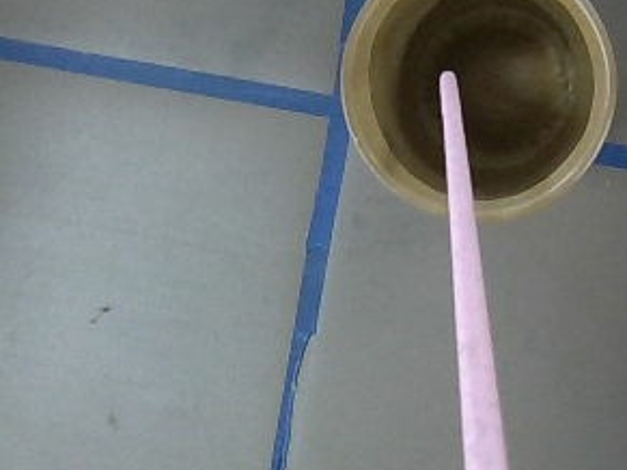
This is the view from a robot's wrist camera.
Where in the image do you see a cylinder, and how far from the camera (in cm)? Answer: (531, 63), 40 cm
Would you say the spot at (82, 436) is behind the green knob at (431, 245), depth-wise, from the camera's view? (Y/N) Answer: I'd need a view that shows the green knob, and this one doesn't.
What is the depth value of the chopstick at (468, 335)? Answer: 19 cm.
